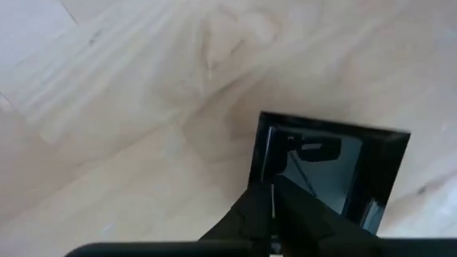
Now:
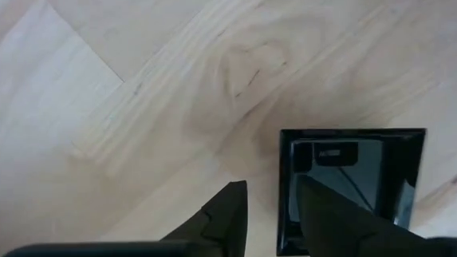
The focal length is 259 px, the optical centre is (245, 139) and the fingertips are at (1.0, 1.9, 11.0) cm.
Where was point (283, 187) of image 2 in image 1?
[251, 176]
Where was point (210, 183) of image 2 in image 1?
[168, 162]
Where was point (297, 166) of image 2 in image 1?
[271, 156]
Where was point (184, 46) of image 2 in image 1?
out of view
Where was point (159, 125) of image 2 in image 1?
[115, 86]
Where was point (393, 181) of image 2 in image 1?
[365, 185]
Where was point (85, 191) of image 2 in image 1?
[9, 153]
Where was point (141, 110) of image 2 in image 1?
[96, 64]
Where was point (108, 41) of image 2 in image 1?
out of view
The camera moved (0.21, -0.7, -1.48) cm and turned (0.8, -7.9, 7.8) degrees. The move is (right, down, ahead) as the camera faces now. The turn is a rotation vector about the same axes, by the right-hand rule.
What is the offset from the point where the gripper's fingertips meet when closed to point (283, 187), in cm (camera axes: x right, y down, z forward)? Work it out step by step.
In image 1: (251, 176)
Lens distortion: small, but there's too little parallax to triangulate reliably
Estimated depth ≈ 12.5 cm
Right of the camera = (x − centre x) × depth / focal length = (283 − 245) × 12.5 / 259 = 1.8 cm
Down from the camera = (y − centre y) × depth / focal length = (187 − 139) × 12.5 / 259 = 2.3 cm
From the fingertips = (right, down, depth) − fingertips = (1.8, 2.3, 12.5) − (1.0, 1.9, 11.0) = (0.8, 0.4, 1.5) cm
Between the fingers? maybe
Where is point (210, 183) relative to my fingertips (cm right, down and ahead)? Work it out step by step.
In image 1: (168, 162)
Lens distortion: small, but there's too little parallax to triangulate reliably
Estimated depth ≈ 13.2 cm
Right of the camera = (x − centre x) × depth / focal length = (210 − 245) × 13.2 / 259 = -1.8 cm
Down from the camera = (y − centre y) × depth / focal length = (183 − 139) × 13.2 / 259 = 2.2 cm
From the fingertips = (right, down, depth) − fingertips = (-1.8, 2.2, 13.2) − (1.0, 1.9, 11.0) = (-2.8, 0.3, 2.2) cm
Between the fingers? no
